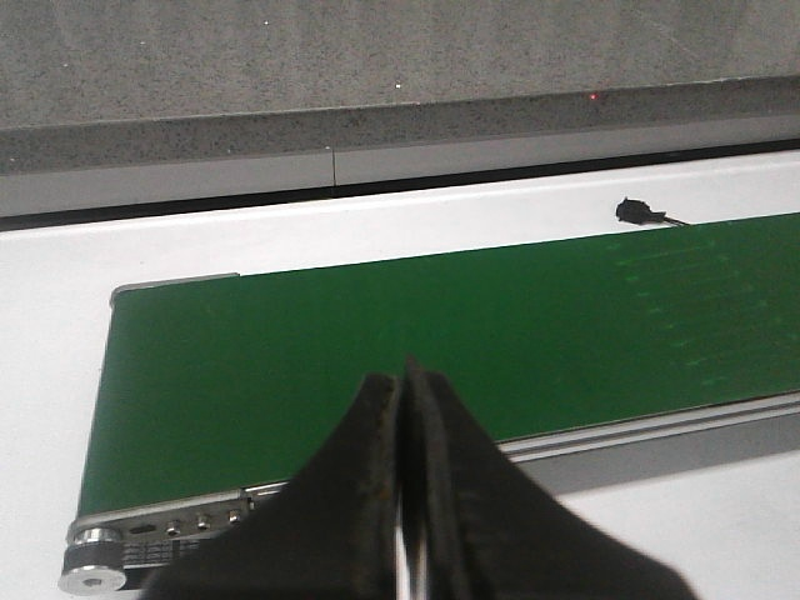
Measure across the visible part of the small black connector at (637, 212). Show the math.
Real size ≈ 5.3 cm
Opposite edges: (616, 208), (674, 219)
Size in the image = sqrt((674 - 616)^2 + (219 - 208)^2) = 59 px
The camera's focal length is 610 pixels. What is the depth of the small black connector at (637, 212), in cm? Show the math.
Distance = focal length * real size / size in the image = 610 * 5.3 / 59 = 54.8 cm
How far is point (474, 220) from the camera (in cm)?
56.5
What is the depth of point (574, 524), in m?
0.068
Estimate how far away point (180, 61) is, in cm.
56.8
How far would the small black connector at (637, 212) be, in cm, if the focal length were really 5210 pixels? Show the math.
Distance = focal length * real size / size in the image = 5210 * 5.3 / 59 = 468.0 cm
